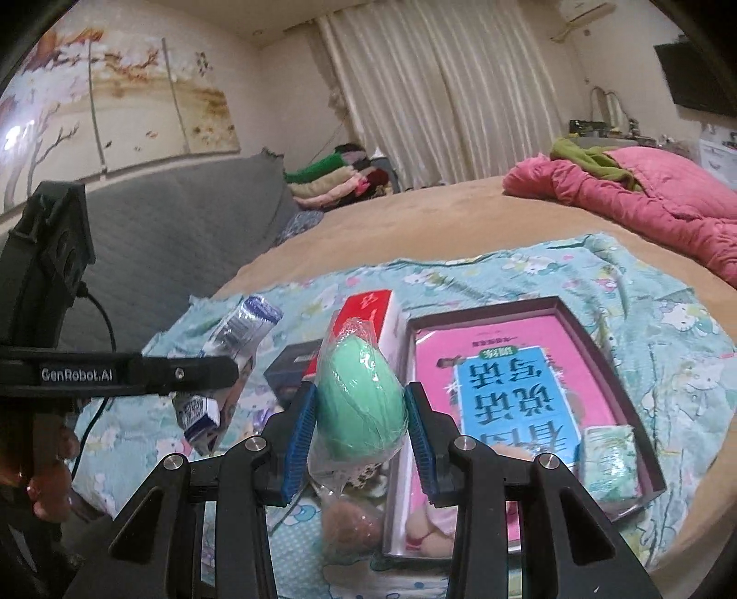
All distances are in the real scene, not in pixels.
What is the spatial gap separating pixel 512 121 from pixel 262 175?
96.23 inches

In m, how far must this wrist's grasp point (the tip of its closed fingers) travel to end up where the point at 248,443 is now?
0.065

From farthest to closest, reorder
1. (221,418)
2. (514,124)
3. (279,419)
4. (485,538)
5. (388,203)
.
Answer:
1. (514,124)
2. (388,203)
3. (221,418)
4. (279,419)
5. (485,538)

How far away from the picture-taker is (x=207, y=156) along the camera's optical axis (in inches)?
51.95

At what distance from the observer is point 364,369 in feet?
0.361

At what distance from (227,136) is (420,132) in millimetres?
1770

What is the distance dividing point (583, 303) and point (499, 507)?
1.364ft

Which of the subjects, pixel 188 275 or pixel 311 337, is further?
pixel 188 275

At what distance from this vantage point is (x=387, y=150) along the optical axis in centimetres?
244.1

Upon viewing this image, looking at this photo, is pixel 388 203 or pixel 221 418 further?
pixel 388 203

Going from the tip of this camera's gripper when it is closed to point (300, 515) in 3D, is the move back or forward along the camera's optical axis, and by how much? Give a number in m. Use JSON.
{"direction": "forward", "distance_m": 0.081}

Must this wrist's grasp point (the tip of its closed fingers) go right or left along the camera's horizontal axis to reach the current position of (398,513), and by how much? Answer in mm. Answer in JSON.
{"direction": "right", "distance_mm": 26}

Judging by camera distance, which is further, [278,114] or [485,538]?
[278,114]

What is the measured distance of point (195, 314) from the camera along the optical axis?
732mm

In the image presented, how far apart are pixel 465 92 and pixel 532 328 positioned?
112.25 inches

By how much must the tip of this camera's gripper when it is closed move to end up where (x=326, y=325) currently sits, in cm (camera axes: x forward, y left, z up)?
(39.3, 6.9, 1.7)

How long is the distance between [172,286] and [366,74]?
2.642 meters

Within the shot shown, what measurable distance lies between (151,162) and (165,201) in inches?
14.73

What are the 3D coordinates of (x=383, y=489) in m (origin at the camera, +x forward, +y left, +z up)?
(0.203, -0.017, -0.143)

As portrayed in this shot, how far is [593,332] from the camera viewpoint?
11.11 inches

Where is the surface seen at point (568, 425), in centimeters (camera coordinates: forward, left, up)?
(20.1, -19.2, -10.3)

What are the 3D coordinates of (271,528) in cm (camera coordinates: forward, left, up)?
(19.3, 8.2, -19.1)

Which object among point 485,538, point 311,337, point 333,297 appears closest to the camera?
point 485,538

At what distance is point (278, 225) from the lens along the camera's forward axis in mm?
1547

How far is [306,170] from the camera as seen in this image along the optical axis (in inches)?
72.18

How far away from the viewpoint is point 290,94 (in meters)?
2.190

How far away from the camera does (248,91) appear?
1730mm
